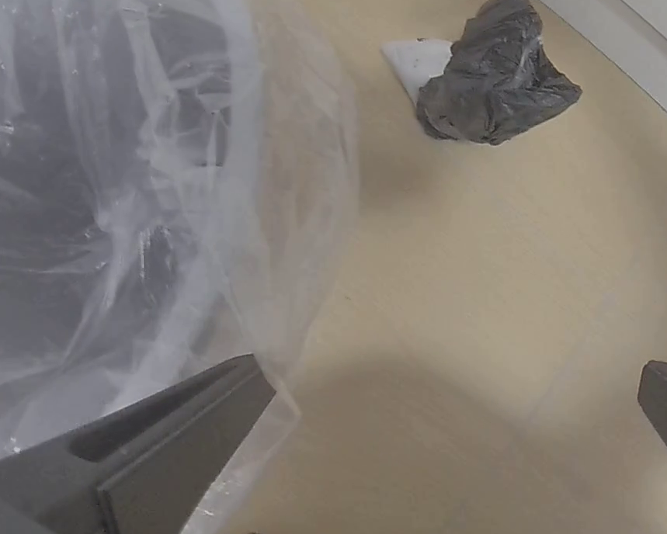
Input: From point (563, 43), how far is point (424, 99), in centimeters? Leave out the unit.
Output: 23.7
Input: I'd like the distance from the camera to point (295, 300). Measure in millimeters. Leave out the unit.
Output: 331
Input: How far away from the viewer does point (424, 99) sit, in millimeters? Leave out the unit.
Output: 321
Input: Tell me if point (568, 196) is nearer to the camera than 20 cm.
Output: No.
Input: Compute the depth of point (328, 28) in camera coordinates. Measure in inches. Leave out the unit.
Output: 15.2
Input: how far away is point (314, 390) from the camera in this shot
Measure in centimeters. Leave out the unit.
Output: 33.4
